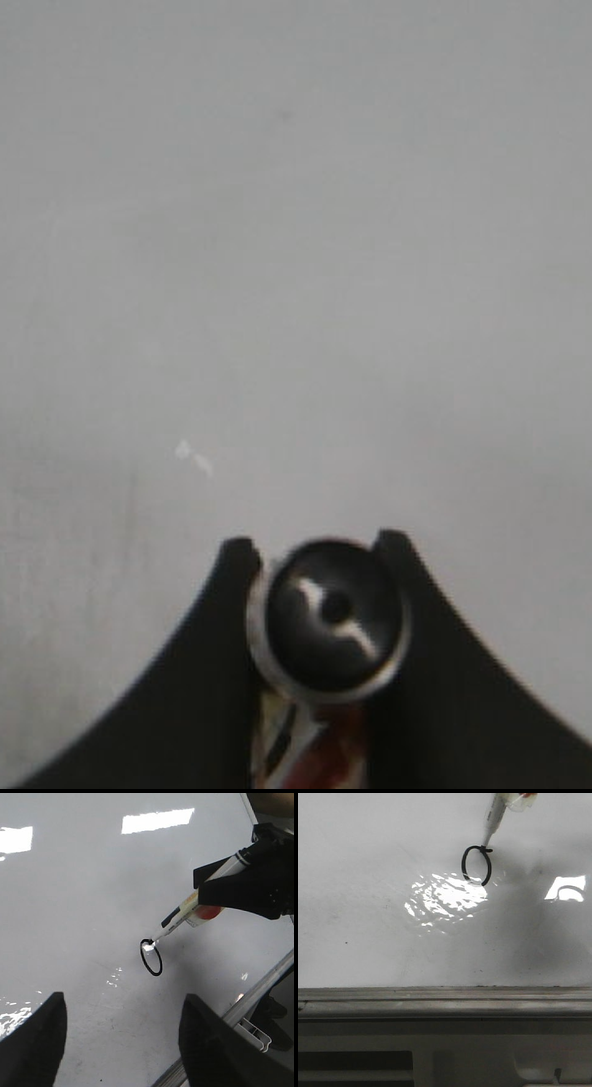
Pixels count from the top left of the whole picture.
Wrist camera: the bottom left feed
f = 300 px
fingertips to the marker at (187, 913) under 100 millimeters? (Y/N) N
